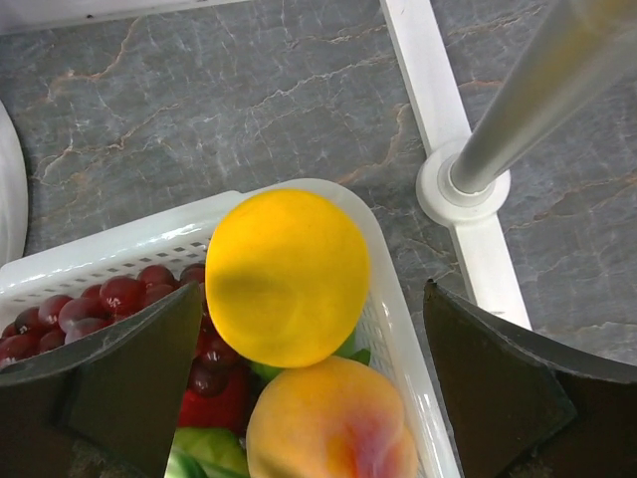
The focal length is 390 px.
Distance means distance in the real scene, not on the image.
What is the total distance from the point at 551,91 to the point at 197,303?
12.9 cm

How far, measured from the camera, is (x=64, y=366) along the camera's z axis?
0.244 feet

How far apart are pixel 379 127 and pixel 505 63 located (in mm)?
104

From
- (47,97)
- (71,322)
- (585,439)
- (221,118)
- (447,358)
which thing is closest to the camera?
(585,439)

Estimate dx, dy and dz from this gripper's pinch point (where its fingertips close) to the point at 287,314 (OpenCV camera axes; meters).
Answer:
(-0.010, 0.009, 0.006)

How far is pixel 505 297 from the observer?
0.832ft

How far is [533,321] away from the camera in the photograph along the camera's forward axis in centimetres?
26.9

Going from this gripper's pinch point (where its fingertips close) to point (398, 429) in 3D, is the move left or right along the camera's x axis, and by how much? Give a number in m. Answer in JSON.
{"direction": "right", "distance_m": 0.036}

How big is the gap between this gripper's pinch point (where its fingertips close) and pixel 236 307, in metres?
0.033

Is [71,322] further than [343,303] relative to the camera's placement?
Yes

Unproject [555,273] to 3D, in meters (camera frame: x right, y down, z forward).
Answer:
(0.167, 0.023, 0.270)

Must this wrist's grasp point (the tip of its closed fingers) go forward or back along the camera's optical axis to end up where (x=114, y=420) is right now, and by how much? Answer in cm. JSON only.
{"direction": "back", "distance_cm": 6.4}

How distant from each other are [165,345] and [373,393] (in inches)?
3.65

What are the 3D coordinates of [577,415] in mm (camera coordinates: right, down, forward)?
(42, 28, 62)

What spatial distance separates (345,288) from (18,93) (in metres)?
0.365

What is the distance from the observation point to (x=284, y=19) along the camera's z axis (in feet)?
1.028

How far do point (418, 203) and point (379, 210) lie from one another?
29mm

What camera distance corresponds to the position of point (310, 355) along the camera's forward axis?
161mm

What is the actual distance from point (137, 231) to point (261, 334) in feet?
0.307

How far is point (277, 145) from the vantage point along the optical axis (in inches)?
12.03

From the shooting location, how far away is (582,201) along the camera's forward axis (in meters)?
0.272

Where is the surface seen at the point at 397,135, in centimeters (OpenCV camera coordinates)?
(6.1, -7.8, 29.2)

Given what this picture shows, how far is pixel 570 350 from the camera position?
0.280ft

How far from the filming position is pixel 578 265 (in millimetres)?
268

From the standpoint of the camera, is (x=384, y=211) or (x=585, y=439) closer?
(x=585, y=439)

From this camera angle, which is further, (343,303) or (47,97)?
(47,97)

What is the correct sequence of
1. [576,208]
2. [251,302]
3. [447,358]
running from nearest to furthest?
[447,358] → [251,302] → [576,208]
